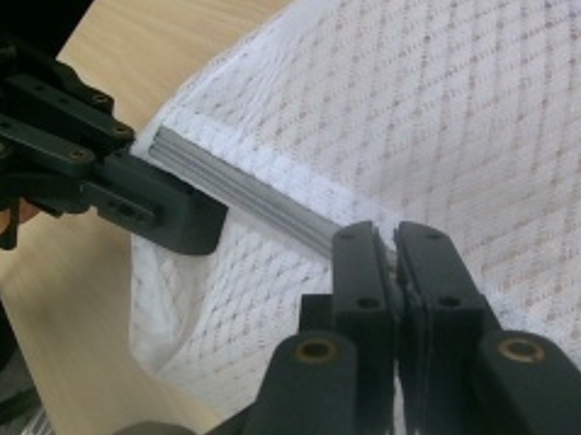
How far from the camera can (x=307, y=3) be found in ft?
0.597

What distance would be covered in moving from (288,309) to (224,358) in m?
0.027

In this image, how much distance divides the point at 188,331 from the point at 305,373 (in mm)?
101

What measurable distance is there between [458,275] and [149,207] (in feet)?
0.315

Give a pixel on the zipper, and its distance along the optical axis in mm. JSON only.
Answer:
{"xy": [239, 188], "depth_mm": 146}

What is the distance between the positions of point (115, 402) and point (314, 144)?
17.6 cm

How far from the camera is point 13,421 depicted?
5.037 feet

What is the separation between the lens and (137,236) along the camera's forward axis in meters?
0.166

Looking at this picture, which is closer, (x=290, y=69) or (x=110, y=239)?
(x=290, y=69)

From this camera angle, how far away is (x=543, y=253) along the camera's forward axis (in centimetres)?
13.8

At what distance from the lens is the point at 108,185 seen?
151 mm

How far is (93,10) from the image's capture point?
447mm

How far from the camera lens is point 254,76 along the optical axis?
0.538 feet

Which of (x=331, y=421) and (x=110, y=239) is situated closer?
(x=331, y=421)

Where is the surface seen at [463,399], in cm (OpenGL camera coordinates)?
(2.5, -2.6, -7.4)

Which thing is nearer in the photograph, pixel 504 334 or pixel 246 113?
pixel 504 334

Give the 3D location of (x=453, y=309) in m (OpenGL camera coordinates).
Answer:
(0.023, -0.013, -0.072)

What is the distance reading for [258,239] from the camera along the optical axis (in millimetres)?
154
